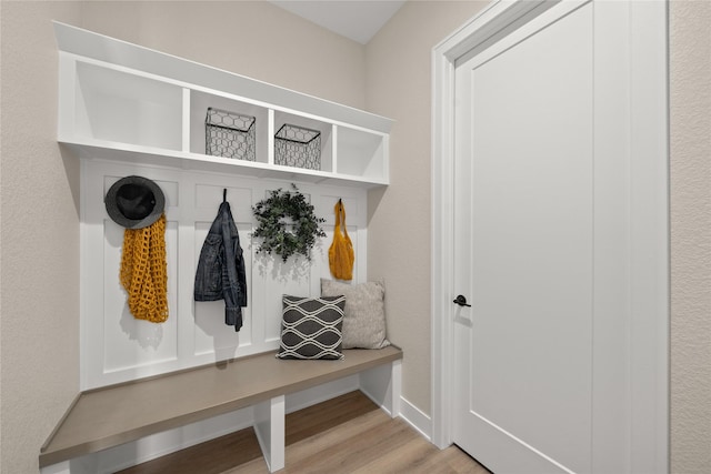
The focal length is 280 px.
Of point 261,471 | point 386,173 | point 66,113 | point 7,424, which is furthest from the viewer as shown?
point 386,173

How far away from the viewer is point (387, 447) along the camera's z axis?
63.4 inches

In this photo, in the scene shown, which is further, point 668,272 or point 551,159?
point 551,159

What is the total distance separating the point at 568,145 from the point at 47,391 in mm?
2214

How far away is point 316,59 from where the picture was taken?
206cm

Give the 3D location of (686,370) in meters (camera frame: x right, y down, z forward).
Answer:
(0.97, 0.39, 0.83)

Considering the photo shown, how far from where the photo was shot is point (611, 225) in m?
1.01

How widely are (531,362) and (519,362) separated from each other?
6cm

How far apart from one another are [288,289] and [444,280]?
1035 mm

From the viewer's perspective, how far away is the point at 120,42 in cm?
121

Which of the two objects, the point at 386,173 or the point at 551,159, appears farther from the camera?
the point at 386,173

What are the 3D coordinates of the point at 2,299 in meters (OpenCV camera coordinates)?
(-1.02, 0.18, 0.82)

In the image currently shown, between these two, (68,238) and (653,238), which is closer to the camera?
(653,238)

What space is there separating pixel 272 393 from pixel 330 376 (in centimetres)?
33

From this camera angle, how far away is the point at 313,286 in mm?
2045

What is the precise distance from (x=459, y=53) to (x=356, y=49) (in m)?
1.04

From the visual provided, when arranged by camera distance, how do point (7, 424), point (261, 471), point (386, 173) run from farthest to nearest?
point (386, 173), point (261, 471), point (7, 424)

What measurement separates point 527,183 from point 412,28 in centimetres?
127

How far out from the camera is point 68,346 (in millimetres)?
1236

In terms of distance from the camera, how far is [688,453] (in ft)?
2.72

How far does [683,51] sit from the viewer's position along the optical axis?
837mm

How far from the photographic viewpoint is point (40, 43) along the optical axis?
1017 millimetres

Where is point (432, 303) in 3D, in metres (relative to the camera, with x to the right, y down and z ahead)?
(0.45, 0.39, 1.65)
